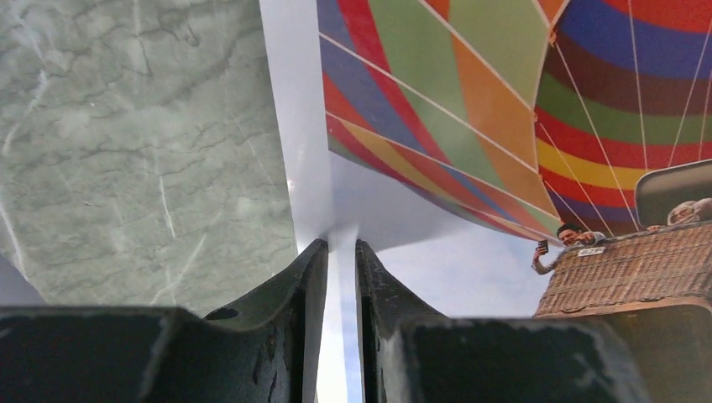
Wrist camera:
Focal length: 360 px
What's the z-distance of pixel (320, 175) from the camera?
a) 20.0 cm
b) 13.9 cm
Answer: b) 13.9 cm
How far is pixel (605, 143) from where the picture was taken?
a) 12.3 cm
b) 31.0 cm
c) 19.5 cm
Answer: a) 12.3 cm
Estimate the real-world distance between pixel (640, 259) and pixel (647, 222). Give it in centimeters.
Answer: 1.8 cm.
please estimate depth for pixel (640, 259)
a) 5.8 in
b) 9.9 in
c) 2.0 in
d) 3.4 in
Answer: a) 5.8 in
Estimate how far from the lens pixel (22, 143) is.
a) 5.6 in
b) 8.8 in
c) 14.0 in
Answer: a) 5.6 in
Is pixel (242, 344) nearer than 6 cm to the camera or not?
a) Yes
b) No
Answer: a) Yes
